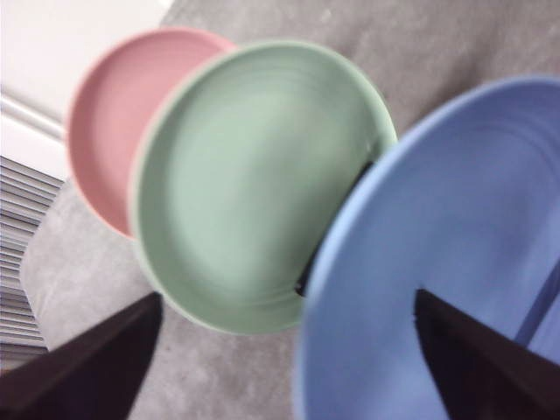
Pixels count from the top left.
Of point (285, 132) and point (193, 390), point (193, 390) is lower.
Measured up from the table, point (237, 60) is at 17.7 cm.
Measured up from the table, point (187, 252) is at 13.8 cm.
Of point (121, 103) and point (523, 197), point (523, 197) is lower.
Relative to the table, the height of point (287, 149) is 10.8 cm.
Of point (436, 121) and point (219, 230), point (219, 230) is lower.
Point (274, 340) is 0.0 cm above the table.
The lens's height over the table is 29.5 cm.
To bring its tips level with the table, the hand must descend 19.4 cm.
